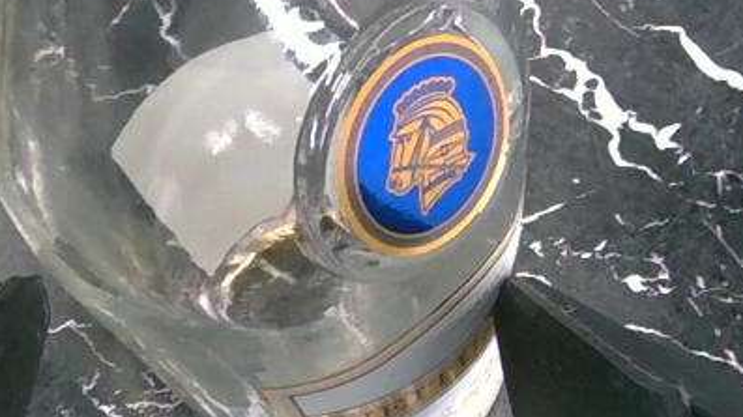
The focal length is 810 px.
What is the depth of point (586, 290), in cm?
28.8
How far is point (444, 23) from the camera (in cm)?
10.6
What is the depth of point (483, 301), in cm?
13.3
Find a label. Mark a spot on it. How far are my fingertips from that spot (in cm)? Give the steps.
Where the fingertips would meet: pixel (268, 292), depth: about 14.9 cm
Label: pixel (423, 143), depth: about 10.7 cm
Forward = object depth - fingertip depth = 10.7 - 14.9 = -4.2 cm
Right of the fingertips: about 2.1 cm
Down from the fingertips: about -2.5 cm
Distance = sqrt(forward^2 + right^2 + down^2) = sqrt((-4.2)^2 + 2.1^2 + (-2.5)^2) = 5.3 cm
